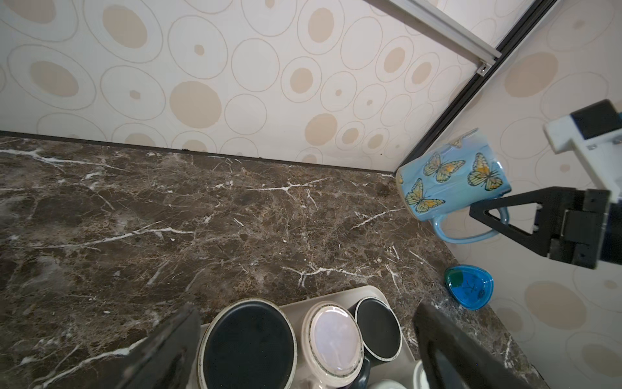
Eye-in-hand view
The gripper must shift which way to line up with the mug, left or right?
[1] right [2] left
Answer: [1] right
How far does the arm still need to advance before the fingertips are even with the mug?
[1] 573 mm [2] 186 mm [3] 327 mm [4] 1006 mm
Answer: [2] 186 mm
